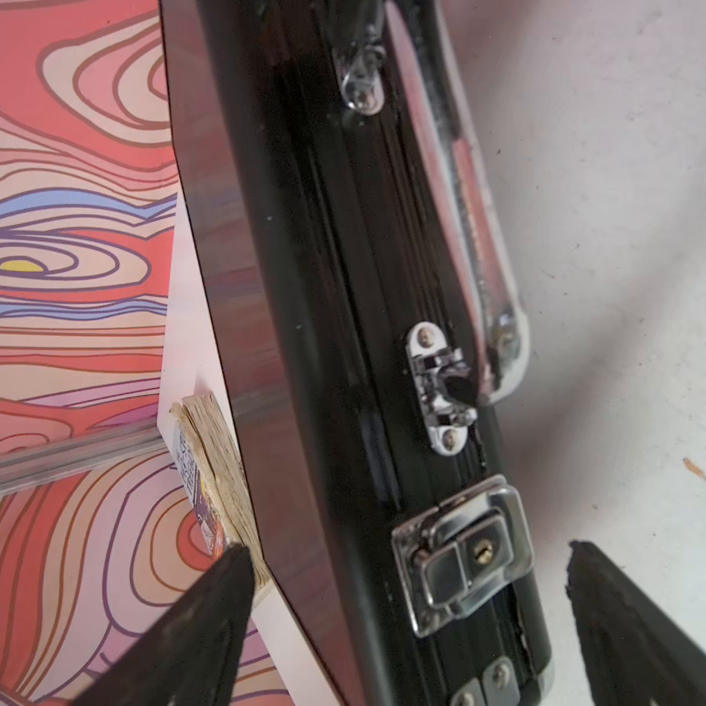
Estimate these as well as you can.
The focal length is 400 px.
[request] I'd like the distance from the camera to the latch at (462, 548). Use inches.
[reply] 3.8 inches
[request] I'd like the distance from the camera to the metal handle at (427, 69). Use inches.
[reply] 2.9 inches
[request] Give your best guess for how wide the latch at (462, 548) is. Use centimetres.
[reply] 3.5 centimetres
